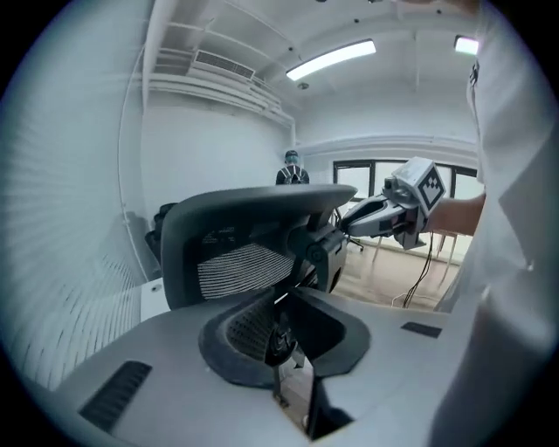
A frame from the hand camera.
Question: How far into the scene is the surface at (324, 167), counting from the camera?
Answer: 288.9 centimetres.

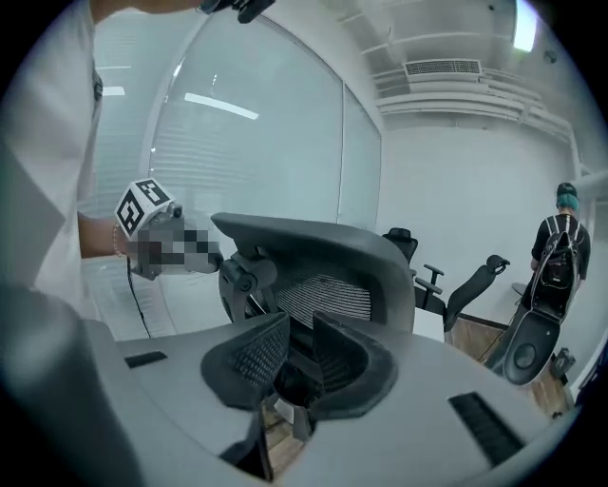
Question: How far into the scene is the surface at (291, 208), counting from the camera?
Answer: 74.2 centimetres.

